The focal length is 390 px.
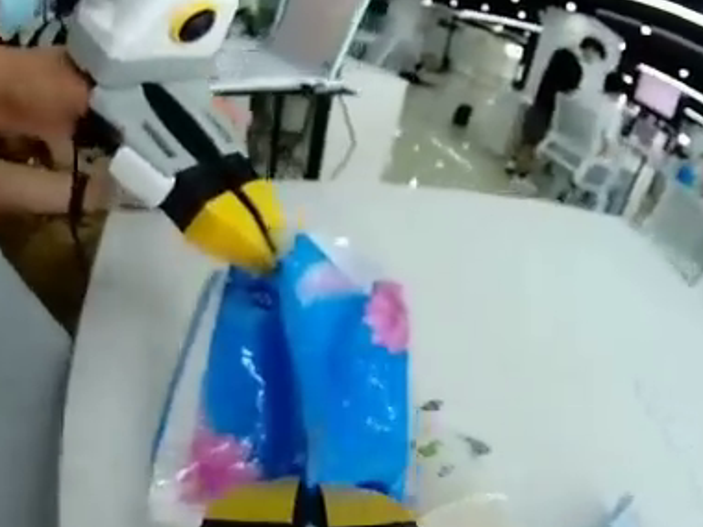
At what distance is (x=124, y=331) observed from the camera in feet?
0.924

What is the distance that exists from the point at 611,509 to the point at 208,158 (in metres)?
0.399

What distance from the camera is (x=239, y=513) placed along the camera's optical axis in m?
0.080

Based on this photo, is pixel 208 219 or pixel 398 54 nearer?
pixel 208 219

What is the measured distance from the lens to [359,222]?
0.505 metres

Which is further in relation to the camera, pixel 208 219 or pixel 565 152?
pixel 565 152

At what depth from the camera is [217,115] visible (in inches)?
8.06

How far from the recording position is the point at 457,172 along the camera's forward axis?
3192 mm

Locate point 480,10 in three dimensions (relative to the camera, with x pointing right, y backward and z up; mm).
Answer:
(1783, -4245, 3397)

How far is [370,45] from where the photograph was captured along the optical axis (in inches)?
176.25

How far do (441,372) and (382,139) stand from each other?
6.158 feet

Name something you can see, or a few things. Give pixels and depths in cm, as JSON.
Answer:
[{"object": "crumpled white bag", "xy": [446, 452], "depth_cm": 18.9}, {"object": "laptop", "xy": [326, 0], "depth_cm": 58.9}, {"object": "blue packet", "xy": [308, 374], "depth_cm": 14.4}]

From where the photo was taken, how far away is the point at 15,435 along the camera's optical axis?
16.6 centimetres

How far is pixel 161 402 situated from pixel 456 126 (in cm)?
489.3

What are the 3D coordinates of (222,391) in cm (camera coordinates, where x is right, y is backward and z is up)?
(-4.9, -14.0, -4.9)

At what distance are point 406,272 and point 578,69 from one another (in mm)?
3114

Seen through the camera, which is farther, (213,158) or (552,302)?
(552,302)

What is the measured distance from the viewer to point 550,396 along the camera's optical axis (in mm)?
329
